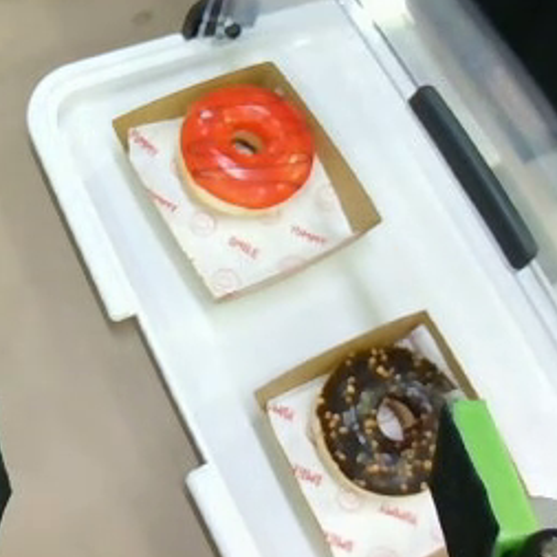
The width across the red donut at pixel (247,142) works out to 87 millimetres.
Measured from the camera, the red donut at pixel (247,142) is 523 millimetres away.
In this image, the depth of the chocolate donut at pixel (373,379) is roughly 456 millimetres.
